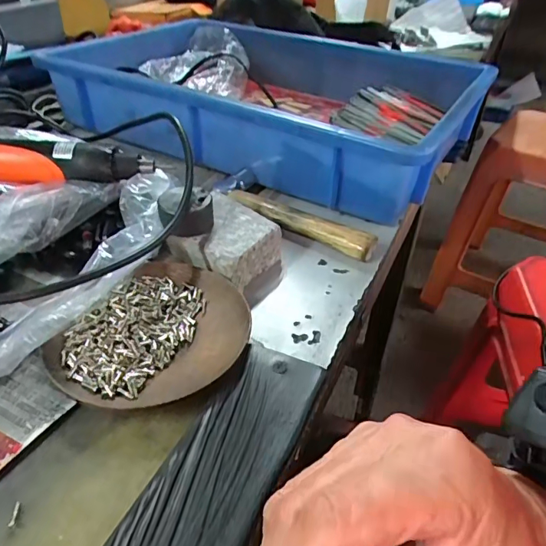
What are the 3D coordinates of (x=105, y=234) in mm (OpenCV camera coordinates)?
(-121, -28, 341)

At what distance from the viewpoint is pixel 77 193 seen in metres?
0.341

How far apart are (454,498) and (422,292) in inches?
52.06

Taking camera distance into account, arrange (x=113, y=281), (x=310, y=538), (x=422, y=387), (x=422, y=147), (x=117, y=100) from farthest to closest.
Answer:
(x=422, y=387) > (x=117, y=100) > (x=422, y=147) > (x=113, y=281) > (x=310, y=538)

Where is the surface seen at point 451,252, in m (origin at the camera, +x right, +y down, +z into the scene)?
(0.496, -0.057, 1.315)

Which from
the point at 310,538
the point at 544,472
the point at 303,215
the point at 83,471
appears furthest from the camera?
the point at 303,215

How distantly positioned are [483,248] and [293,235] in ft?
4.453

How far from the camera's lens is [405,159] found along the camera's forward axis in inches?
13.40

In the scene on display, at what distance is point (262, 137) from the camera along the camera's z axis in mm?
409

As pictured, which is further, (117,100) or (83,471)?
(117,100)

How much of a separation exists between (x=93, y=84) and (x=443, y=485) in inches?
18.94

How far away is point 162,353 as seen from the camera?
10.52 inches

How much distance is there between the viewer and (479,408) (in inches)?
34.25

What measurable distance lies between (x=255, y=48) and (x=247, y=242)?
0.486 meters

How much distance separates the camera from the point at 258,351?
0.881 ft

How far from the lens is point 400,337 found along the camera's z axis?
127.4 cm

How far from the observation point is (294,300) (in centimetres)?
32.5

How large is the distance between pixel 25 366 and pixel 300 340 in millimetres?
160

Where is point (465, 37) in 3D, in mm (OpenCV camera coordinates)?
(455, -556, 1114)

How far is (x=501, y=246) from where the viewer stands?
1538mm

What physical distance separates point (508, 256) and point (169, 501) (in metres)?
1.607

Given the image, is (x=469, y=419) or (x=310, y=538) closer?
(x=310, y=538)

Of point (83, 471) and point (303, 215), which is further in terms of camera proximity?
point (303, 215)
